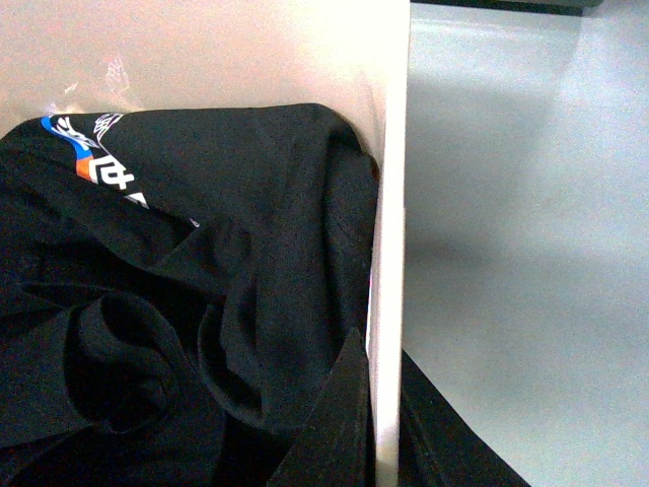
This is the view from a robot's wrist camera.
The spot at pixel column 565, row 119 lies at roughly 28.6 centimeters from the camera.
Comparing the spot at pixel column 523, row 207 and the spot at pixel column 239, row 256, the more distant object is the spot at pixel column 523, row 207.
In this image, the depth of the spot at pixel column 89, row 378 is roughly 22.0 centimeters.
In terms of distance to the camera, between the spot at pixel column 193, row 248 and the spot at pixel column 298, row 440 the larger belongs to the spot at pixel column 193, row 248.
The depth of the spot at pixel column 78, row 119 is 24.1 centimeters.
The distance separating the spot at pixel column 523, row 207 and the spot at pixel column 298, row 440 is roughly 27.0 centimeters.
